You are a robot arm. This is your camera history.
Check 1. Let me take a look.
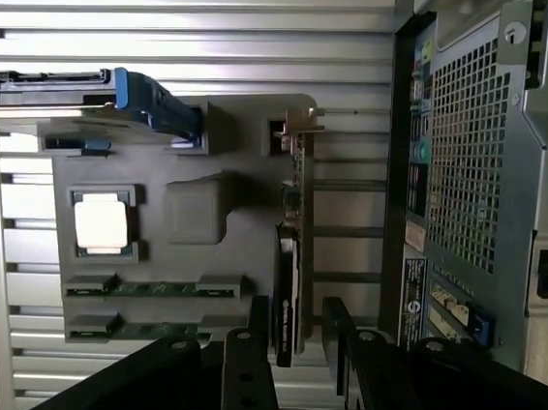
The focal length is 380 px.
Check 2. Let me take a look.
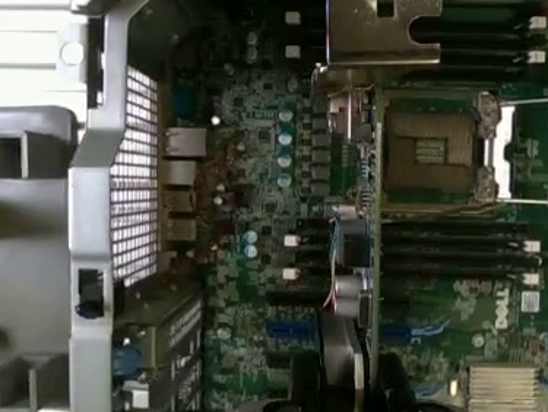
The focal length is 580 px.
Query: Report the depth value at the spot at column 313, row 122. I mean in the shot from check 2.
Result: Approx. 361 mm.
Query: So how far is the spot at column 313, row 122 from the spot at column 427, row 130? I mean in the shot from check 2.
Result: Approx. 71 mm.
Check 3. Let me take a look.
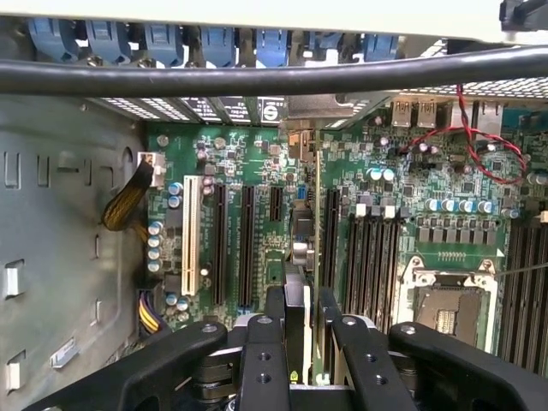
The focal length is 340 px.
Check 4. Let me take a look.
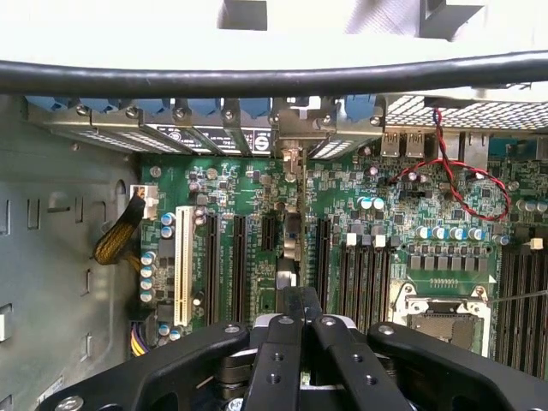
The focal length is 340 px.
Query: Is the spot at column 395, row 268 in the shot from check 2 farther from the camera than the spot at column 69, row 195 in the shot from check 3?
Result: Yes.
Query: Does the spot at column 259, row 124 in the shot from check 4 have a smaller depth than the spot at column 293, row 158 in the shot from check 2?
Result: Yes.
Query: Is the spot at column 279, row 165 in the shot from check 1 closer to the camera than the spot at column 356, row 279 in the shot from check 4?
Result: No.
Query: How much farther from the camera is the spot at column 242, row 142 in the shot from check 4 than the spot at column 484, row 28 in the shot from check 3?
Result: 91 mm.
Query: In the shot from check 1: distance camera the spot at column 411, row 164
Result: Approx. 288 mm.
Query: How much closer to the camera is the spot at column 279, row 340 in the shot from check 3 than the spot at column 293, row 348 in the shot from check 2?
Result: 272 mm.
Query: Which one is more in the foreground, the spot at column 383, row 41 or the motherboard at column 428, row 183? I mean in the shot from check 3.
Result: The spot at column 383, row 41.
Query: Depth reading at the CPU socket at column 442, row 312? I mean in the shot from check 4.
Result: Approx. 256 mm.
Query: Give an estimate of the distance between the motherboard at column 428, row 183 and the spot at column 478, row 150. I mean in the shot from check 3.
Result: Approx. 43 mm.
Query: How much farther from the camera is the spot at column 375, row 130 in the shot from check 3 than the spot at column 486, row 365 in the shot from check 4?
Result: 163 mm.
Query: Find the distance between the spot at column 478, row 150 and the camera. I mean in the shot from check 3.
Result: Approx. 247 mm.
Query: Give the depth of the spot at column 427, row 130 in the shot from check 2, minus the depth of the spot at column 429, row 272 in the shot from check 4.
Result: 101 mm.
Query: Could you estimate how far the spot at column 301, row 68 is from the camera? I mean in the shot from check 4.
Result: Approx. 98 mm.
